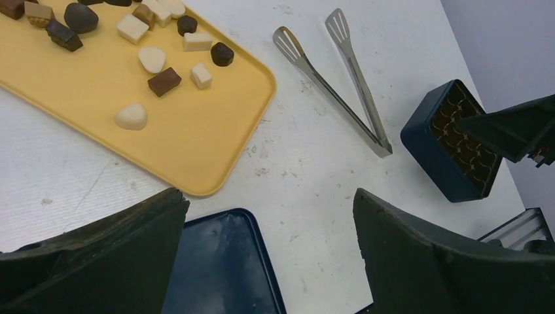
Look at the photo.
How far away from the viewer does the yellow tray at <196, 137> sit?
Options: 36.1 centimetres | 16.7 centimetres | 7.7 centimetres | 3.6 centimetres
36.1 centimetres
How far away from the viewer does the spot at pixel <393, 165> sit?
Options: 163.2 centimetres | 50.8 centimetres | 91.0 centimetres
50.8 centimetres
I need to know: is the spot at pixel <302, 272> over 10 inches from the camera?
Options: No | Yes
Yes
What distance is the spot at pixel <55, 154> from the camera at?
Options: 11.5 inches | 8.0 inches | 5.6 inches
11.5 inches
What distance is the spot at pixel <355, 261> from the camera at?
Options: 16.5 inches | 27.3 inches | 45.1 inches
16.5 inches
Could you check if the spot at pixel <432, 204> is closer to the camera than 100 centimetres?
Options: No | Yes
Yes
